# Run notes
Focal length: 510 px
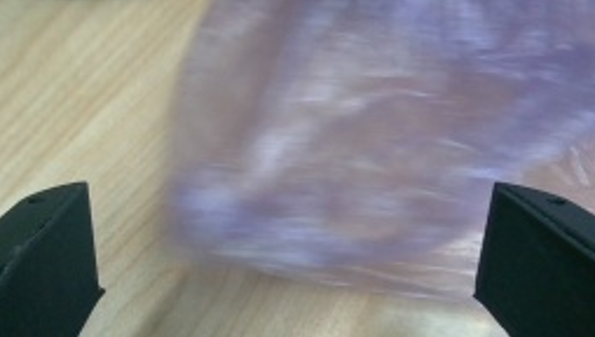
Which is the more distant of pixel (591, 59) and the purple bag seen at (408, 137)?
Pixel (591, 59).
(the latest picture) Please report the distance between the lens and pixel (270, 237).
12.7 cm.
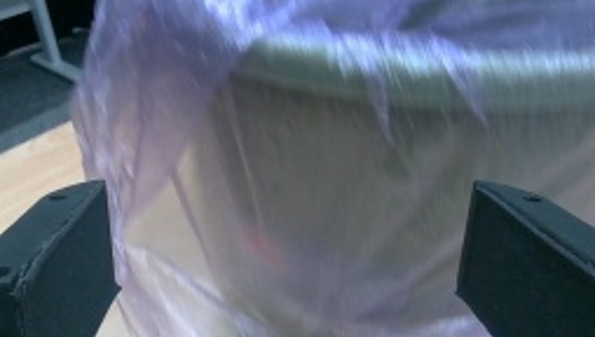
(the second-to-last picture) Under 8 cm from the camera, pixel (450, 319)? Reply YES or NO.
NO.
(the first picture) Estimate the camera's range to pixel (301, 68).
16.2 cm.
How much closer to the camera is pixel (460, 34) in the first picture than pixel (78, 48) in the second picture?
194.4 cm.
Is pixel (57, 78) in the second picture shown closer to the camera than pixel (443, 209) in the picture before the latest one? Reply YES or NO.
NO.
